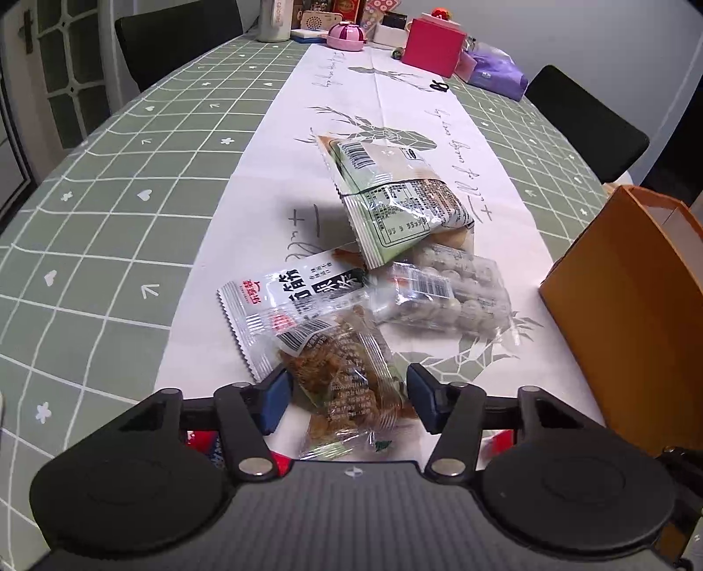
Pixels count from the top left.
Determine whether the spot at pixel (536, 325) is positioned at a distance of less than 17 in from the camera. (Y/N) Y
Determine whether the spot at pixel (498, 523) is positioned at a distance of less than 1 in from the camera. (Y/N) N
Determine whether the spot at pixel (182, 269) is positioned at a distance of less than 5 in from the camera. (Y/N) N
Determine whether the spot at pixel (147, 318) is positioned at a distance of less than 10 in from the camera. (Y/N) Y
